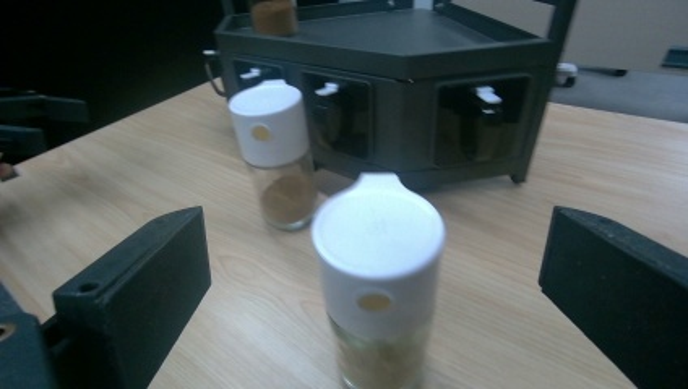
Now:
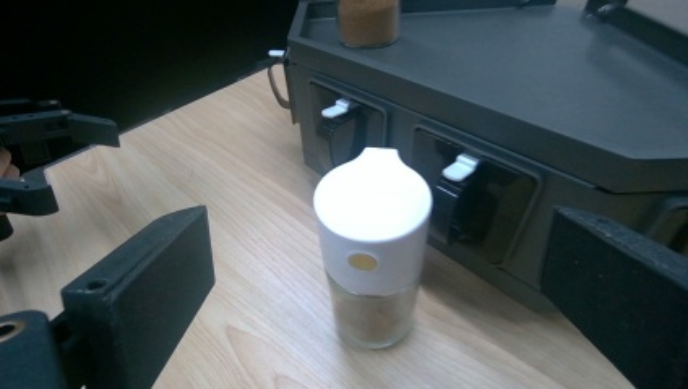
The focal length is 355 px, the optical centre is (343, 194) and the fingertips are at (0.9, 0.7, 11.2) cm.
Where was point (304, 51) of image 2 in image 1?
[227, 39]
